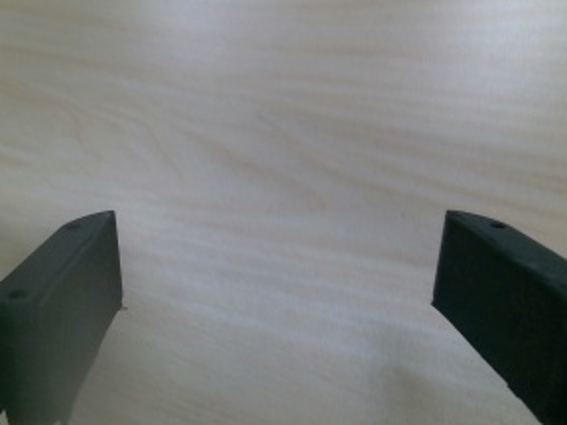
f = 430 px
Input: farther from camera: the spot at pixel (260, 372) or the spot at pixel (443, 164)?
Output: The spot at pixel (443, 164)
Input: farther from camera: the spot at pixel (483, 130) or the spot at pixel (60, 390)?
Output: The spot at pixel (483, 130)
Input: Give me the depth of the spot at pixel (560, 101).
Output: Around 179mm
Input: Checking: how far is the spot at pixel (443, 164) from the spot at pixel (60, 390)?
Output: Around 147mm
